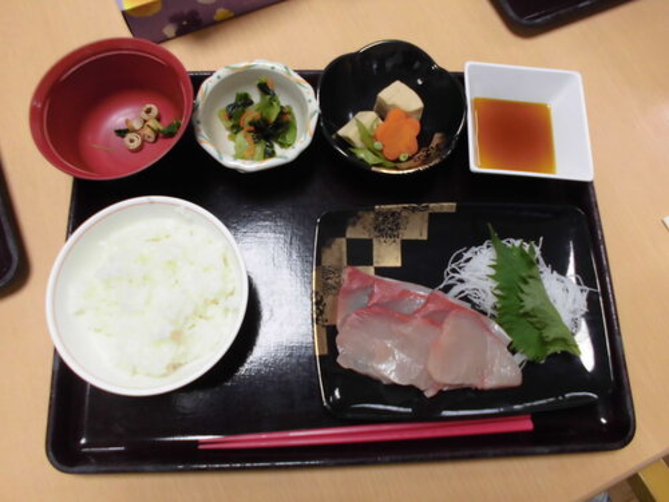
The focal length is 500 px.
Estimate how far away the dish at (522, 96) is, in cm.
40.4
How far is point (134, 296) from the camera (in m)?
0.31
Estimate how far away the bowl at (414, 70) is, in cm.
39.4
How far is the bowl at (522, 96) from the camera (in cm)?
40.4
